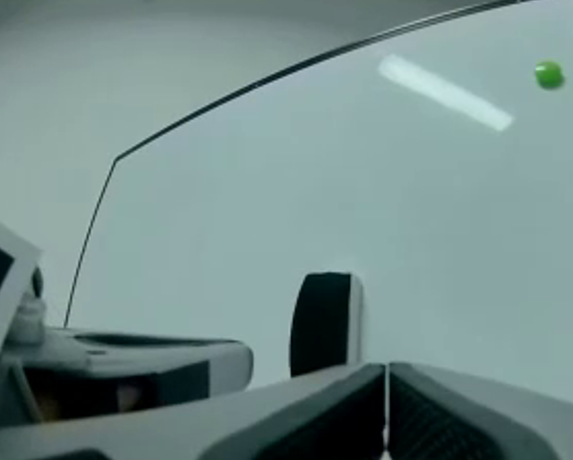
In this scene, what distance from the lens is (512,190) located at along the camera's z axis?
220mm

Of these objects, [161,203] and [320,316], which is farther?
[161,203]

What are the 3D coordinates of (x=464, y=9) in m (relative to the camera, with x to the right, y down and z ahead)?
(0.229, -0.313, 0.323)

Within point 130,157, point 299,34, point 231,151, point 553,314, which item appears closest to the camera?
point 553,314

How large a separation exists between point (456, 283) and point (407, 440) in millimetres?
179

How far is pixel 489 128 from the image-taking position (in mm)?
251

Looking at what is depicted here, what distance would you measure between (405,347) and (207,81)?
1.57 m

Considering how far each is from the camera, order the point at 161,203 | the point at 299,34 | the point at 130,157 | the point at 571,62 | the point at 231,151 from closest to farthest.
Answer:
the point at 571,62
the point at 231,151
the point at 161,203
the point at 130,157
the point at 299,34

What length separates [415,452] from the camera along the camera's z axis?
8.1 centimetres

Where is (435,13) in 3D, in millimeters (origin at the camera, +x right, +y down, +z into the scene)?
(961, -1548, 1717)

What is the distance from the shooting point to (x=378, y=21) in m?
1.66

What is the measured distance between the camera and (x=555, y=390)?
6.11 inches

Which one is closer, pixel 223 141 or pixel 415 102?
pixel 415 102

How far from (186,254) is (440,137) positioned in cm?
39.8

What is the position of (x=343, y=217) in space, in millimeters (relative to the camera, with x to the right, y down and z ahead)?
(59, -13, 330)

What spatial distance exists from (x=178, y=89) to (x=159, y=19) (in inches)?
22.52

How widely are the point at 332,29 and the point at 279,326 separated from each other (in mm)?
1820

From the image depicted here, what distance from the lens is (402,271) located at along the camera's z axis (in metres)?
0.27

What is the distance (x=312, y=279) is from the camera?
1.011 ft

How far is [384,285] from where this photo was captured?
27.5cm

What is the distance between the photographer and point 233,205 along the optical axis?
1.515ft

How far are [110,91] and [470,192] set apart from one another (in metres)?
1.75

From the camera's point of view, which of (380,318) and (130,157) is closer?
(380,318)
